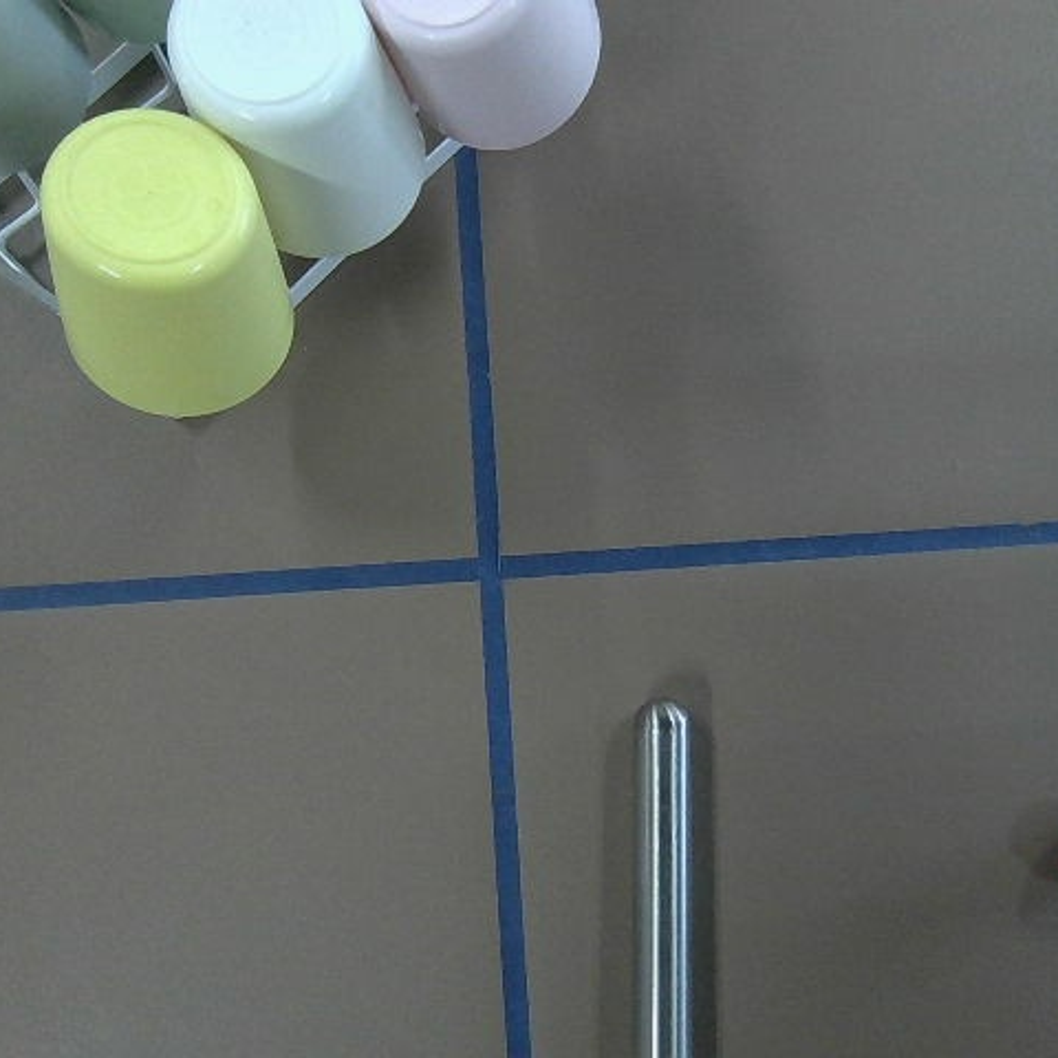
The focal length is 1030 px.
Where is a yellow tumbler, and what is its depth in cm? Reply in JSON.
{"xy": [164, 263], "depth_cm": 28.5}
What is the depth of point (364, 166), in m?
0.327
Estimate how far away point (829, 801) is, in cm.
43.3
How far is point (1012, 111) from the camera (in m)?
0.464
